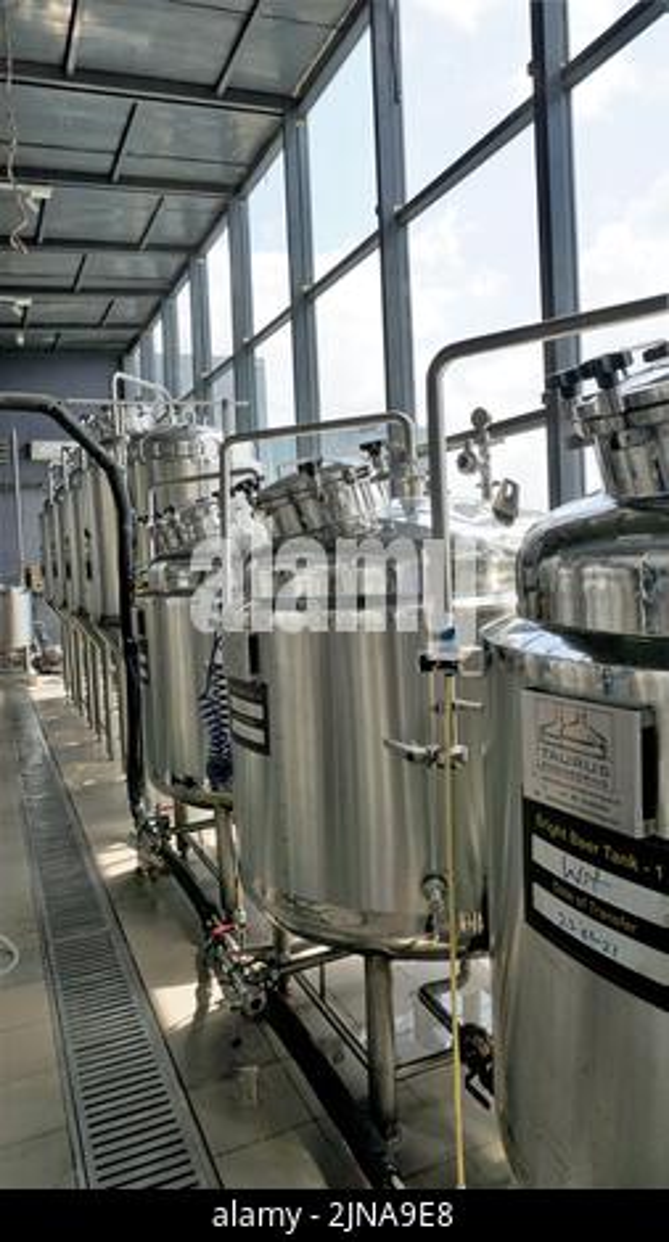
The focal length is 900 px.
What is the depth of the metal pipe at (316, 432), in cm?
159.0
